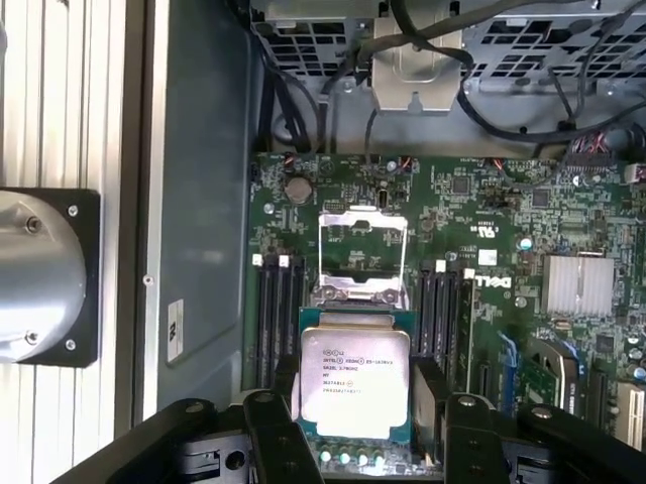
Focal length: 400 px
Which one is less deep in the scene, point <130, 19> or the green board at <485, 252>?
Point <130, 19>.
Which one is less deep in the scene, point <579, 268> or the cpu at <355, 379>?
The cpu at <355, 379>.
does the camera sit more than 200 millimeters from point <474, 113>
Yes.
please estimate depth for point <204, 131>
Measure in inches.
Approx. 9 inches.
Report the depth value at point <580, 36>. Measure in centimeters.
Approx. 24 centimeters.
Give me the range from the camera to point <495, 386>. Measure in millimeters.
Approx. 300 millimeters.
